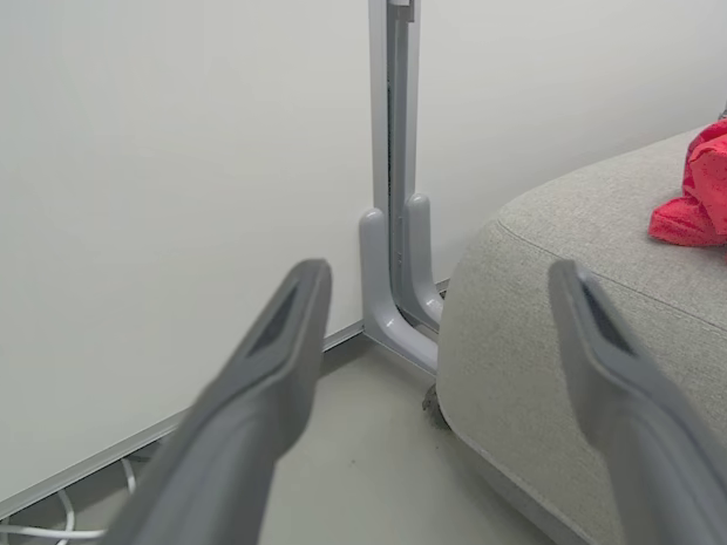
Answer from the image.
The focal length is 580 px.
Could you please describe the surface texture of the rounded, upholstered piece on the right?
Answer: It has a finely woven, slightly speckled fabric texture.
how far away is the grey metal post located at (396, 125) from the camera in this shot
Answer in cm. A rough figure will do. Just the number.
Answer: 73
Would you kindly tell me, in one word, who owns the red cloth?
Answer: Unknown
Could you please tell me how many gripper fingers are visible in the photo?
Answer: There are two gripper fingers visible.
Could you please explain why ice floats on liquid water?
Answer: Ice floats because water expands as it freezes, making ice less dense than liquid water.
